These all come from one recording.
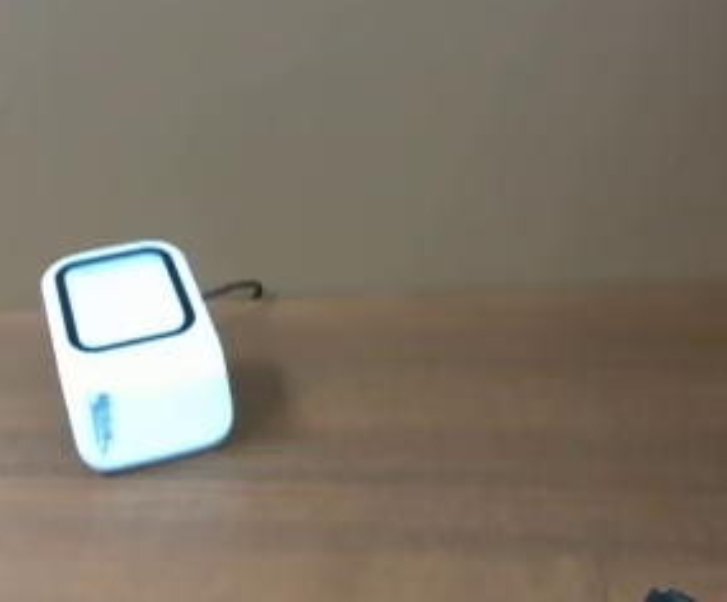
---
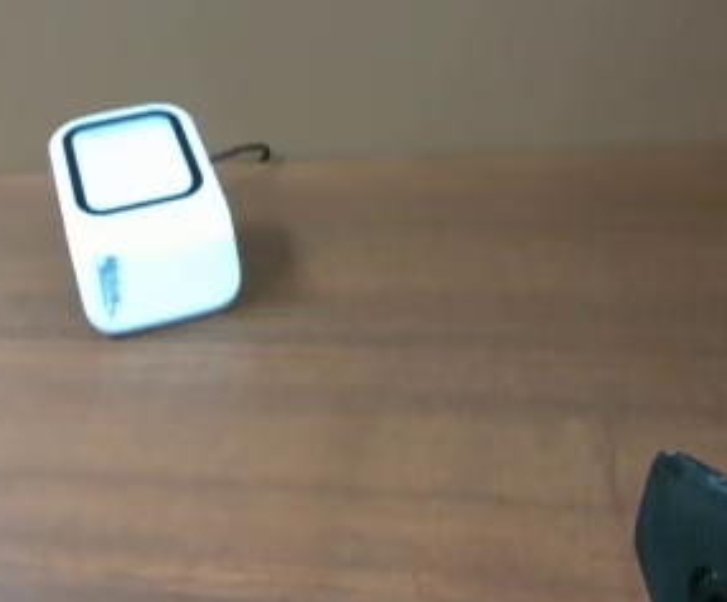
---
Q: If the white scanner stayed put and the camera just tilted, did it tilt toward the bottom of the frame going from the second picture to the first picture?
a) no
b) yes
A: a
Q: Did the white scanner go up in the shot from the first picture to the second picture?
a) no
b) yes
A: b
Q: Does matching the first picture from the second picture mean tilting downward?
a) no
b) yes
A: a
